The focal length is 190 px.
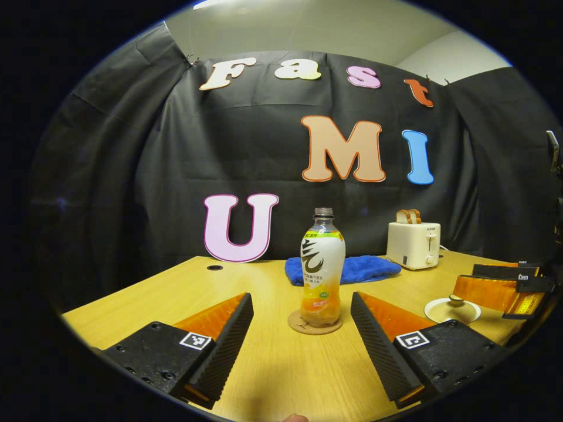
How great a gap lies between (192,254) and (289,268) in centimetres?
44.0

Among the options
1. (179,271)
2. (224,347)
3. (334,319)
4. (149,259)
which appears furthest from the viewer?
(149,259)

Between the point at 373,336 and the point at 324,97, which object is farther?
the point at 324,97

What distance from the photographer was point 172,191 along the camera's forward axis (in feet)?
2.249

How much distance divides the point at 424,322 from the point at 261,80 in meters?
1.011

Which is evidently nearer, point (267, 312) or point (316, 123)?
point (267, 312)

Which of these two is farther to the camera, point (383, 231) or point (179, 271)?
point (383, 231)

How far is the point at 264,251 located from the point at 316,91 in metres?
0.800

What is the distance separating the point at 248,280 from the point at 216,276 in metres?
0.100

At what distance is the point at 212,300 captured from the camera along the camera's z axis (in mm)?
330

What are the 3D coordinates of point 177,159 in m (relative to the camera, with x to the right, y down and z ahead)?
(-0.449, -0.250, 0.684)

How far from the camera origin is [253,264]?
0.637 metres

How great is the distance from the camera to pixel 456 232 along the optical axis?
0.581m

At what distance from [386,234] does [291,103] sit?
73.4 cm

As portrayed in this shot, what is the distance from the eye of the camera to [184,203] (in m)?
0.695

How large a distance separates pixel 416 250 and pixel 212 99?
1.053 m

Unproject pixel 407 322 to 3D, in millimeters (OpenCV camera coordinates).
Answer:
(75, 77, 75)

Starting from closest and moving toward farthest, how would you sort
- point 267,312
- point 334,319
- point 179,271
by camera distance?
point 334,319 → point 267,312 → point 179,271

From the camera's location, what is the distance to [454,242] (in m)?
0.587

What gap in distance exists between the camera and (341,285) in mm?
410

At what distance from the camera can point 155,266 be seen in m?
0.656

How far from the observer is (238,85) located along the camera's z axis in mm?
686

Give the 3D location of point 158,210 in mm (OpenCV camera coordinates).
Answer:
(-524, -8, 669)
